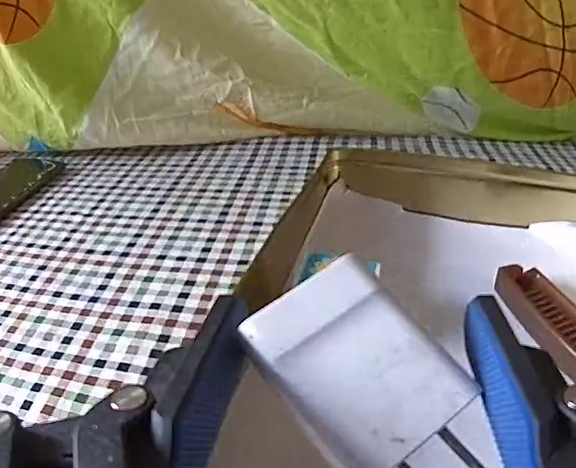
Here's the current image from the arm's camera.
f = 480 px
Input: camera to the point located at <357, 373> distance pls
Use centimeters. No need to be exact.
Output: 10
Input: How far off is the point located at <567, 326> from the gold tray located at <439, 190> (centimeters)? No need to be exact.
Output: 14
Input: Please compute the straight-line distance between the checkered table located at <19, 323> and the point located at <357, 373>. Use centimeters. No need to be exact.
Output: 23
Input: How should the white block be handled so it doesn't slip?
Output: Grip its opposite sides firmly and evenly
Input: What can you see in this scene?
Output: White block, gripper, gold-rimmed box, brown object, checkered cloth, colorful fabric
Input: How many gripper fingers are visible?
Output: Two
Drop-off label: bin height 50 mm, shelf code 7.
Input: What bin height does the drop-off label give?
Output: The label gives a bin height of 50 mm.
